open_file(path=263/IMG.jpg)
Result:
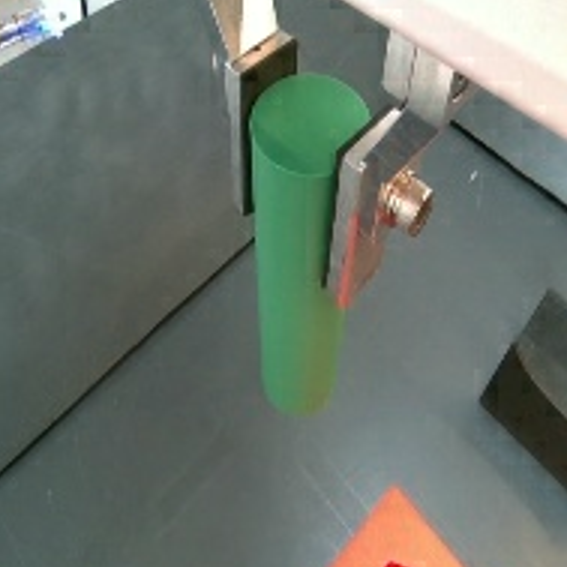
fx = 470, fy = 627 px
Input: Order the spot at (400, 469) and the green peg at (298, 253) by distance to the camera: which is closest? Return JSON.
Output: {"result": "green peg at (298, 253)"}
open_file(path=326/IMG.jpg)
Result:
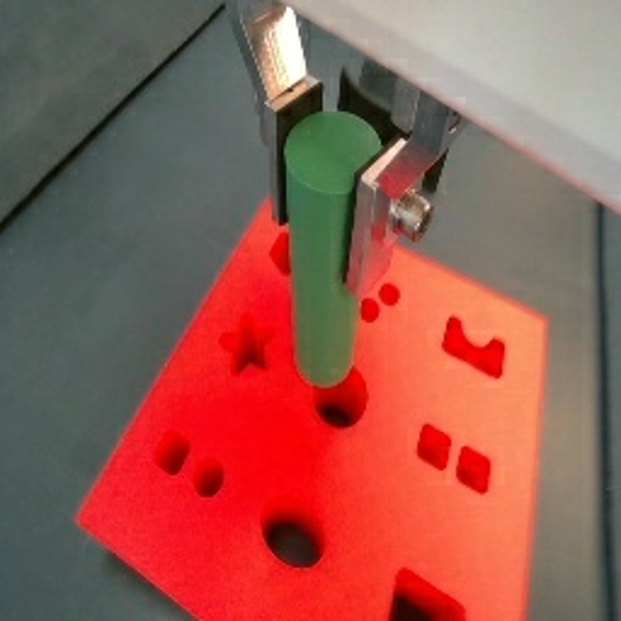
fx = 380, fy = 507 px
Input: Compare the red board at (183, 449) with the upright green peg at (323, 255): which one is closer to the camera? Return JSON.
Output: {"result": "upright green peg"}
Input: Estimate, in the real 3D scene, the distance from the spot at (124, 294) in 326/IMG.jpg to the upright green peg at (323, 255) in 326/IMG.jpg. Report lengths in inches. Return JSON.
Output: {"result_in": 10.1}
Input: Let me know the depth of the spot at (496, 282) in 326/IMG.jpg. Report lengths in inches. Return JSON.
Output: {"result_in": 14.0}
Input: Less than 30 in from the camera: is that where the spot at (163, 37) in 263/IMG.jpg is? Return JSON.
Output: {"result": true}
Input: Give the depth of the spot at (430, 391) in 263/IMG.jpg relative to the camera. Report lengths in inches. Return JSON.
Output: {"result_in": 17.0}
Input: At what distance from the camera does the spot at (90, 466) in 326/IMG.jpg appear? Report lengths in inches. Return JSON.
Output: {"result_in": 10.4}
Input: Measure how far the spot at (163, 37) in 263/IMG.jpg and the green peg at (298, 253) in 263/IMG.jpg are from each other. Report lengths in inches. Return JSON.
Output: {"result_in": 14.7}
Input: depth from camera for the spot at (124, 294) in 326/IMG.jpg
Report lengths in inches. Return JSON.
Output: {"result_in": 13.0}
